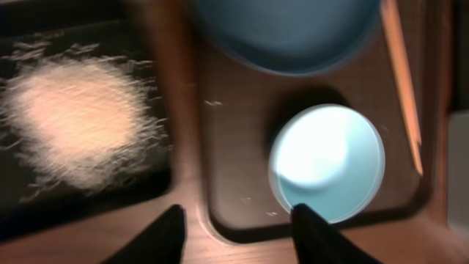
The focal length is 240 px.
In the wrist camera, up or down from the end effector centerline, how far is the black tray at pixel (66, 22)? A rough figure will do.
3in up

right of the claw: the brown tray at pixel (245, 94)?
yep

How far in the gripper's pointing direction does the brown tray at pixel (245, 94) lie beyond the fingertips? A rough figure will do.
roughly 7in

Left/right offset of the black tray at pixel (66, 22) with respect to the end effector? A rough figure will do.
6in left

The black tray at pixel (66, 22): how far in front of the fingers, along the direction the hand points? A rough figure will do.
roughly 7in

